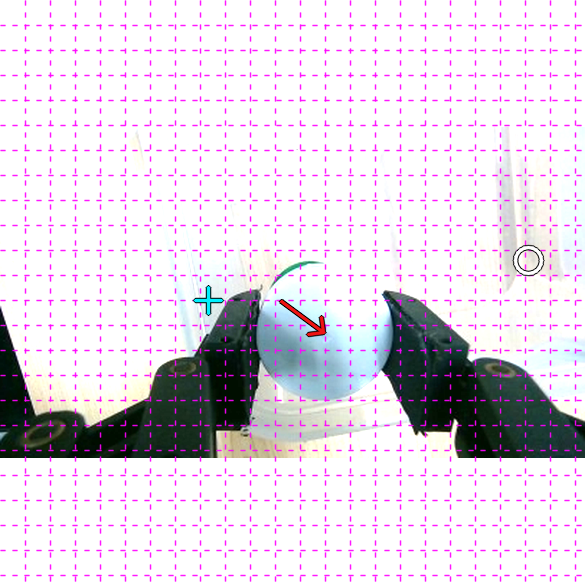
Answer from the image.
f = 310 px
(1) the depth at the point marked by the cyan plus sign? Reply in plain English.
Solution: Around 7.9 in.
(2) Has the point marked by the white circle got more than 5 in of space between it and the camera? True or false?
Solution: true
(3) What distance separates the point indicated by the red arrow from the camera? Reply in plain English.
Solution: It's 3.4 in away.
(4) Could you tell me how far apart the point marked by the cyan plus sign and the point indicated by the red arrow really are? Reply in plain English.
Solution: My estimate is 5.1 in.
